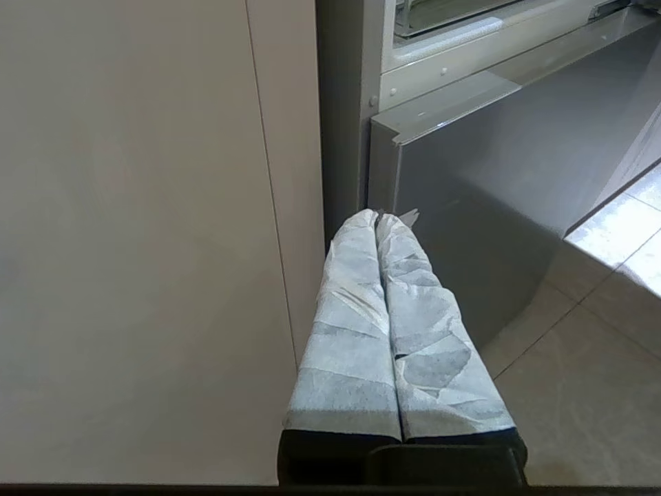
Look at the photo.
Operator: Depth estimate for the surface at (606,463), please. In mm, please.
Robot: around 979 millimeters
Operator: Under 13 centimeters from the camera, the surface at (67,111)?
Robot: nope
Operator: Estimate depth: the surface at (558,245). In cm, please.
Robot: around 108 centimeters
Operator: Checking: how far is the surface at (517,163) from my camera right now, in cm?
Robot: around 64 centimeters
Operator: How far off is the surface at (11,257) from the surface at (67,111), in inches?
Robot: around 5 inches
